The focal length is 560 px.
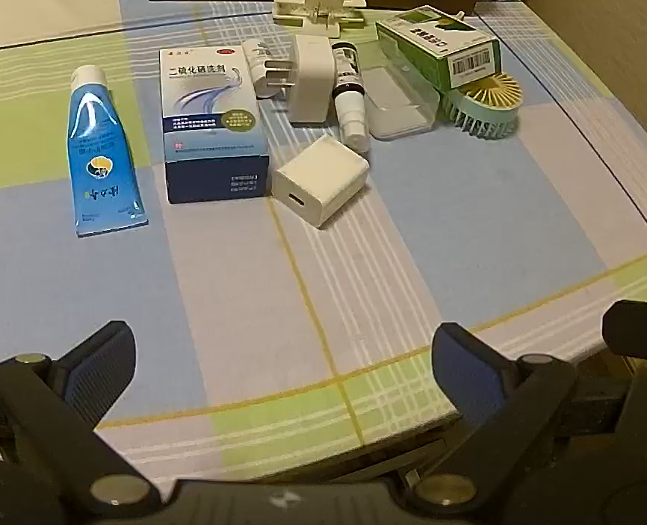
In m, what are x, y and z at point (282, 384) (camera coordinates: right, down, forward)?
(-0.020, 0.062, 0.278)

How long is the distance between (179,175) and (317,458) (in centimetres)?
17.3

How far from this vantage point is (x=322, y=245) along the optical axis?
326 millimetres

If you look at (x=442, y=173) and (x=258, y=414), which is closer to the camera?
(x=258, y=414)

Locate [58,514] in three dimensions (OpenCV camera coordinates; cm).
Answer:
(-3.0, 3.0, 5.4)

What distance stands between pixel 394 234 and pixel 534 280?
0.095m

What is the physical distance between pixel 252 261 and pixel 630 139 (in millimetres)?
359

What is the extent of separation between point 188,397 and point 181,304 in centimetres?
5.2

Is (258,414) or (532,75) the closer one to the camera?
(258,414)

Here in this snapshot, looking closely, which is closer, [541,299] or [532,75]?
[541,299]

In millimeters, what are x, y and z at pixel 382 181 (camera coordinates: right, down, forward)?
(39, -53, 361)

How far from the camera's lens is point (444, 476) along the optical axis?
0.068 metres

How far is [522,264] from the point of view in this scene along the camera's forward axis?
34.1 cm

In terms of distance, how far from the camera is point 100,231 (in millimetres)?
303

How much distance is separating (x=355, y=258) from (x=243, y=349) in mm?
86

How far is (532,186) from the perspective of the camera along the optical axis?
15.08 inches

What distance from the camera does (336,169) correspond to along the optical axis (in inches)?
13.16

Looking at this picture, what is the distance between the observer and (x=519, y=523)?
0.057 meters

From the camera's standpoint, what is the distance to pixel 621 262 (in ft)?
1.172

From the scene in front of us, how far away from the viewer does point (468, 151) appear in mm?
391

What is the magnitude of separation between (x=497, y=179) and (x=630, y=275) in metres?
0.120
